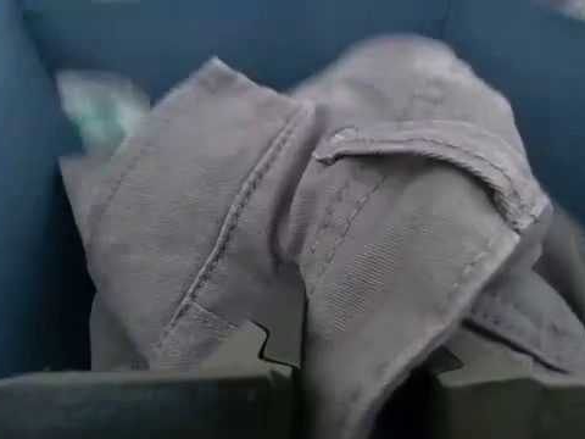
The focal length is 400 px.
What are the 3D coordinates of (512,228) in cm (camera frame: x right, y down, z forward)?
(4.1, 0.2, 7.2)

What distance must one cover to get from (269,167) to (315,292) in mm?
40

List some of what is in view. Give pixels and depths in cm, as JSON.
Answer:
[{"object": "dark grey garment", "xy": [394, 245], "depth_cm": 7.5}]

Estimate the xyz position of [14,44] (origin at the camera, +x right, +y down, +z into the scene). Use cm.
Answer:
(-11.1, -7.0, 15.7)

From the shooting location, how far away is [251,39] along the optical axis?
0.679 ft

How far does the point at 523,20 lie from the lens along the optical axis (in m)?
0.197

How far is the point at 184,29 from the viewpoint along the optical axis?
19.2 centimetres

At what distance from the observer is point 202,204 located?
4.27 inches

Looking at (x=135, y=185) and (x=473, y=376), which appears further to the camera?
(x=135, y=185)

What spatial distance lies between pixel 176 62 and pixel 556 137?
0.197 m

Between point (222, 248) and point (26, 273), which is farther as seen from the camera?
point (26, 273)

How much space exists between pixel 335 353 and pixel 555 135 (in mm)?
193

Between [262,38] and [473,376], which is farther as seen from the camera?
[262,38]

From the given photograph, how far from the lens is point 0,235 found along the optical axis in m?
0.137

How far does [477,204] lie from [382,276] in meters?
0.022

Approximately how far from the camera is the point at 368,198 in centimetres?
8.4

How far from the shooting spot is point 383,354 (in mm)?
67

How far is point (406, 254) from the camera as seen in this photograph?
7.3 centimetres
